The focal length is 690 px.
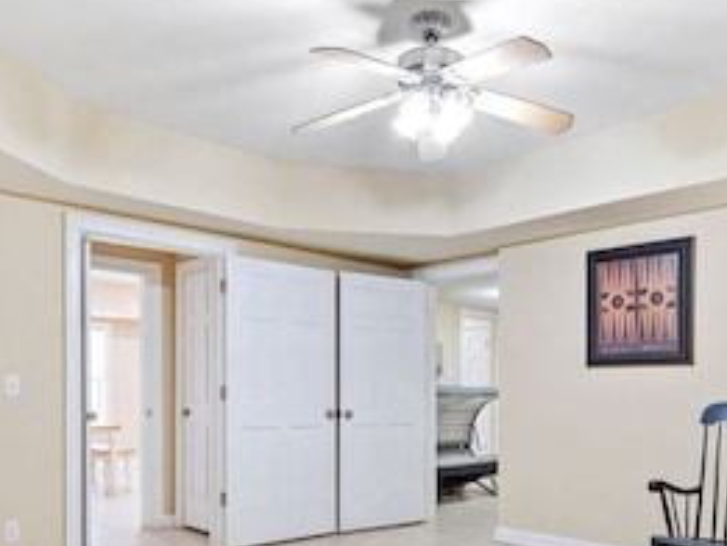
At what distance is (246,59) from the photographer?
349cm

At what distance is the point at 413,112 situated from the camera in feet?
10.1

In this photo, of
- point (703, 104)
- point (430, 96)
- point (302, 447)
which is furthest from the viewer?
point (302, 447)

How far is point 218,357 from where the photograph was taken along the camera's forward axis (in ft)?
16.8

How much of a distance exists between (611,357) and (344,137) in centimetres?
222

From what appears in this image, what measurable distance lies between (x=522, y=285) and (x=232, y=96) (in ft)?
8.03

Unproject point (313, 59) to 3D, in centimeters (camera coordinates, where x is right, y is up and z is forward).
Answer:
(-20, 93, 345)

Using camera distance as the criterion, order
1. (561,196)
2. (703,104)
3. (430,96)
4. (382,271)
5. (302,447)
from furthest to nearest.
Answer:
(382,271)
(302,447)
(561,196)
(703,104)
(430,96)

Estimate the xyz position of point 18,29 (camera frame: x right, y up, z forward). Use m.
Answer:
(-1.41, 0.96, 3.33)

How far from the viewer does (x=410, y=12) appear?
9.75ft

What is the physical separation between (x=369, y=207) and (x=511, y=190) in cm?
102

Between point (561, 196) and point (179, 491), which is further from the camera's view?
point (179, 491)

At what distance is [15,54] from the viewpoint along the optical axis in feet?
11.8

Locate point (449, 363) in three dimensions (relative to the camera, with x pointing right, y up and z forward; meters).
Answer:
(1.28, -1.35, 9.81)

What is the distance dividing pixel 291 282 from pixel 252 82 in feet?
6.42

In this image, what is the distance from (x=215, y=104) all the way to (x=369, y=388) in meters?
2.55

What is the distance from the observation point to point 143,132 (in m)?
4.46

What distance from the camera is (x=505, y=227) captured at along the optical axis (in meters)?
4.84

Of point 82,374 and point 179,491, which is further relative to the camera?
point 179,491

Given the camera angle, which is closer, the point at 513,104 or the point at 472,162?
the point at 513,104

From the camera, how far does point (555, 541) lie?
456 centimetres

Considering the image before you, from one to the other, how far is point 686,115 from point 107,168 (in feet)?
10.6

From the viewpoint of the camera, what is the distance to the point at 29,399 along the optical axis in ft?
14.0
